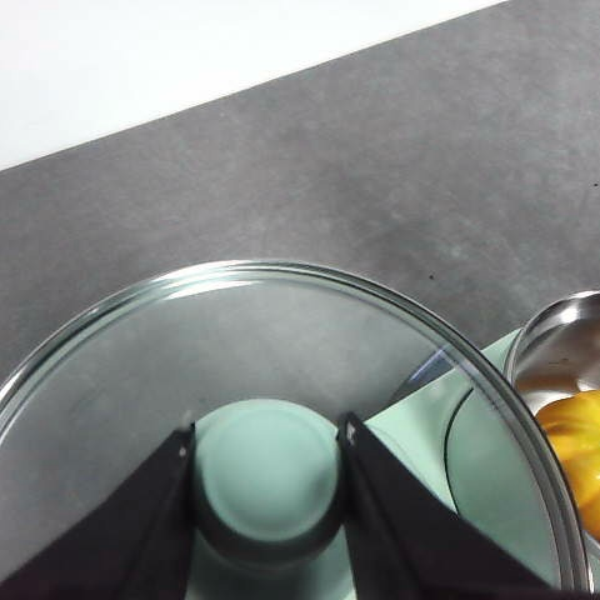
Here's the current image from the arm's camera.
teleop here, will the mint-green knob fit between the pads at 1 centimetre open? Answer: no
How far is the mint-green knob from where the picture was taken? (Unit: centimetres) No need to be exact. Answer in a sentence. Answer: The z-distance from the camera to the mint-green knob is 10 centimetres.
